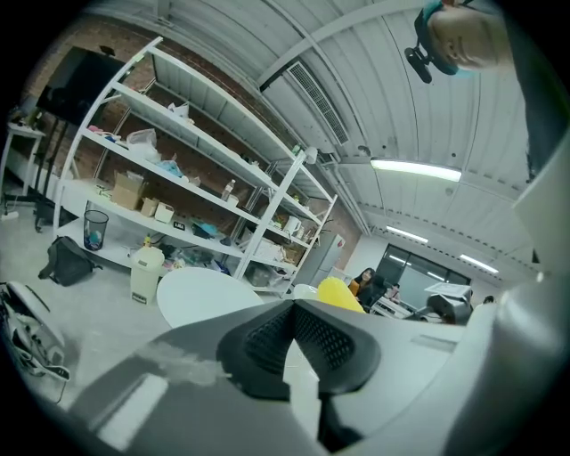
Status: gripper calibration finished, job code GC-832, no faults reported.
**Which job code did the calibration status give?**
The job code was GC-832.

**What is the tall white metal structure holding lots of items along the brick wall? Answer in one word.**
Shelf

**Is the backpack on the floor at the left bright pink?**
No, it's black.

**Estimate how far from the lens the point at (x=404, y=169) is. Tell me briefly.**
I'd say 1.30 meters.

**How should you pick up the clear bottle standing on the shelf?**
Grip its sides gently and keep it upright.

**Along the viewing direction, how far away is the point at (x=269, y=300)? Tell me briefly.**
The point at (x=269, y=300) sits about 1.83 meters away.

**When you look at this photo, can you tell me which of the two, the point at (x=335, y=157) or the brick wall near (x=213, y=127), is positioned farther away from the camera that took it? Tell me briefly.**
The point at (x=335, y=157), by depth.

